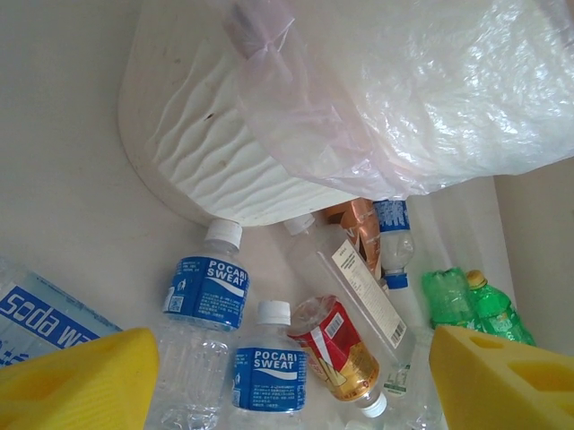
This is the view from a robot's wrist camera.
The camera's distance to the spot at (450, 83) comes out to 114 millimeters.
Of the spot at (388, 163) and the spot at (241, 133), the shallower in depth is the spot at (388, 163).
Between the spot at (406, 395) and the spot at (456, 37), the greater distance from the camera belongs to the spot at (406, 395).
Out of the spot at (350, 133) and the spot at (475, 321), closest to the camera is the spot at (350, 133).
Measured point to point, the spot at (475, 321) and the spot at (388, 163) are 430 millimeters apart.
